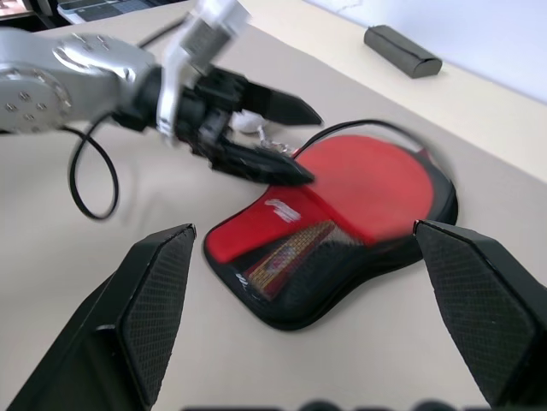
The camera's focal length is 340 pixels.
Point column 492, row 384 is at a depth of 6.9 cm.
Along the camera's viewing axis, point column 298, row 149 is 40.6 cm out.
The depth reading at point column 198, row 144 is 25.2 cm.
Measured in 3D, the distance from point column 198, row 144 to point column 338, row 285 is 16.3 cm.
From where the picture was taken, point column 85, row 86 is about 23.4 cm away.
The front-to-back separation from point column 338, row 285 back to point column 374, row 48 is 35.4 cm.
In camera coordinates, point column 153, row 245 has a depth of 7.9 cm.
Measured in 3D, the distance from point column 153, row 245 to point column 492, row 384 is 7.9 cm.
